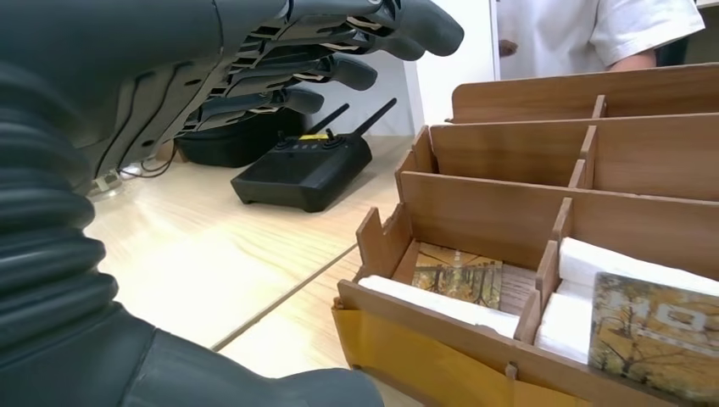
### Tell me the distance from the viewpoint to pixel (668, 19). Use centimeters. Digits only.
55.2

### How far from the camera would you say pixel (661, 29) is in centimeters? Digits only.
55.6

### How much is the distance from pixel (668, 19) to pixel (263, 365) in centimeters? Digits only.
73.1

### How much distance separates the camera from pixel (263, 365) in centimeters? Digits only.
24.9

